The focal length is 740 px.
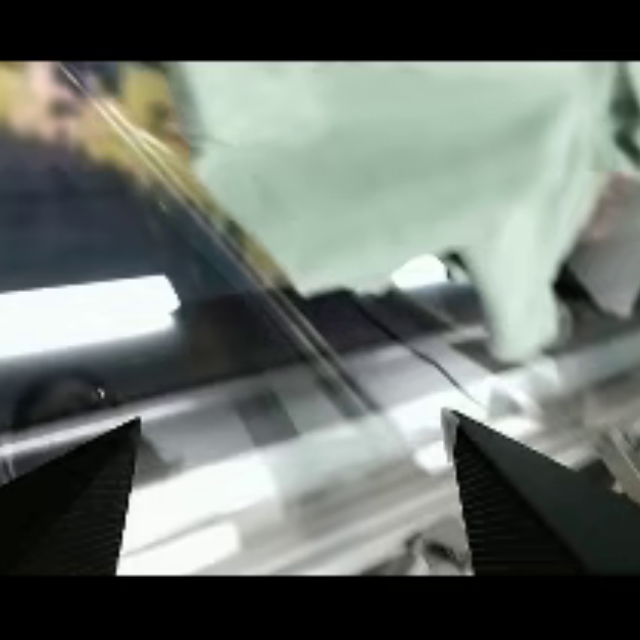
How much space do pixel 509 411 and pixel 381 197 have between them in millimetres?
251

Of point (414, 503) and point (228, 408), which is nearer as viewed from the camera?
point (228, 408)

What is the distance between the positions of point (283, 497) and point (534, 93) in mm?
221

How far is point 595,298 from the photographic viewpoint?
0.451 m

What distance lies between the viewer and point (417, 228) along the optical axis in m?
0.276

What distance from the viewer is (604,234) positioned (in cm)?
40.6

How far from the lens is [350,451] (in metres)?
0.381

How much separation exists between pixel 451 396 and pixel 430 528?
0.094m

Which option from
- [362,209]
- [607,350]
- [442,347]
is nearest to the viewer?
[362,209]

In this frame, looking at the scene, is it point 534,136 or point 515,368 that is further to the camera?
point 515,368

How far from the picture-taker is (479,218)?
29.4 cm

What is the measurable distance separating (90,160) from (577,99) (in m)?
0.182

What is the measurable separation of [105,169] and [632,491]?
0.452 meters

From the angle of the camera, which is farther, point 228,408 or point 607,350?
point 607,350

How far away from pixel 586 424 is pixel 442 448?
0.184 meters

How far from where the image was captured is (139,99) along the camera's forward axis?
21.8 cm

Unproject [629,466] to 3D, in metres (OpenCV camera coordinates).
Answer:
(0.225, 0.108, 0.545)

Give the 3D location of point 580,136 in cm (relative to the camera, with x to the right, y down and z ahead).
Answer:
(10.5, -7.4, 30.2)

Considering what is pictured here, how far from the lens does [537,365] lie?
0.445 meters

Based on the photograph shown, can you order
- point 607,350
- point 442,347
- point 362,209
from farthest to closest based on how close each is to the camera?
point 607,350 > point 442,347 > point 362,209

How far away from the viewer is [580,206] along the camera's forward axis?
1.102 ft

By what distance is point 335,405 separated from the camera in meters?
0.346

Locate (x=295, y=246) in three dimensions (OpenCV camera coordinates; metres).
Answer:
(-0.008, -0.025, 0.247)
